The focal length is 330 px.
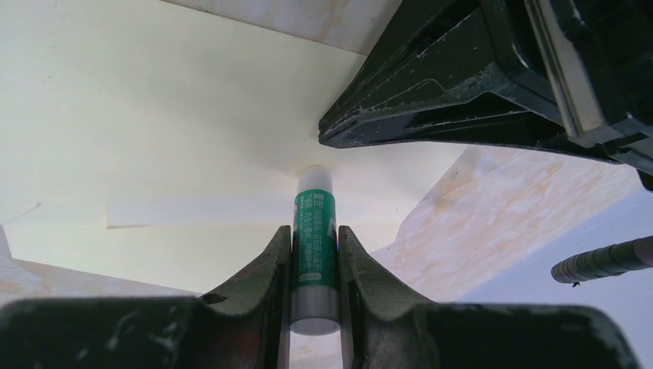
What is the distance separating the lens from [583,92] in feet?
0.217

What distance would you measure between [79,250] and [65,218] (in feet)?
0.091

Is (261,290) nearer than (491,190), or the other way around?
(261,290)

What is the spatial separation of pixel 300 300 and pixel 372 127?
0.225 ft

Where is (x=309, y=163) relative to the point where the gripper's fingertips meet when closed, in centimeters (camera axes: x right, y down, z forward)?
(-0.5, -3.2, 1.9)

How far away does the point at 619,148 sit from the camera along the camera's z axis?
95 millimetres

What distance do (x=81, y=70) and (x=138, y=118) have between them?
0.076ft

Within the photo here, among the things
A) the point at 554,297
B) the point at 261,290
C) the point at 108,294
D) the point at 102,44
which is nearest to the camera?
the point at 261,290

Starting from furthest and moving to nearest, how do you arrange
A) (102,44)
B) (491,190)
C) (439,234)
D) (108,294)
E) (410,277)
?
(410,277)
(439,234)
(491,190)
(108,294)
(102,44)

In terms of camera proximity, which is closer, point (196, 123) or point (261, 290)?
point (261, 290)

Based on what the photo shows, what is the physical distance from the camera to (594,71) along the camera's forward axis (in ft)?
0.215

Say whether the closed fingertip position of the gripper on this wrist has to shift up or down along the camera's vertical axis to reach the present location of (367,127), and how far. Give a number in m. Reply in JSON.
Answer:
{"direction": "up", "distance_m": 0.043}

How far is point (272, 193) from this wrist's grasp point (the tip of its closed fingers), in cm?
4.1

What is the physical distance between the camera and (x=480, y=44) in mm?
81

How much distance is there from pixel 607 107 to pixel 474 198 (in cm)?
20.1

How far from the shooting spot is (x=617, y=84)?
0.063 meters

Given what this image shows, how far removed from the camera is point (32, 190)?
0.133 metres

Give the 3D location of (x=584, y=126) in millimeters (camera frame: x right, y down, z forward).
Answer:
(52, -12, 66)

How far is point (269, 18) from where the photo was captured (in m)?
0.110

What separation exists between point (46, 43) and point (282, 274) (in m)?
0.097

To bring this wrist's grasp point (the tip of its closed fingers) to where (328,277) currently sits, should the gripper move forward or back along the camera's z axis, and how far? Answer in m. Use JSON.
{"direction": "back", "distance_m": 0.028}

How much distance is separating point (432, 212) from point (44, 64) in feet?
0.752

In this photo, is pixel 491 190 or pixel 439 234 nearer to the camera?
pixel 491 190

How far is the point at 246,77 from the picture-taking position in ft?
0.403

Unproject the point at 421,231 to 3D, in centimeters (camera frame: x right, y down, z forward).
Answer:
(7.6, 3.6, 26.8)

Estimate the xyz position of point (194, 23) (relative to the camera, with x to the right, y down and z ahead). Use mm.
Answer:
(-42, -52, 104)

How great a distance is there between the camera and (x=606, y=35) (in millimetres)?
66
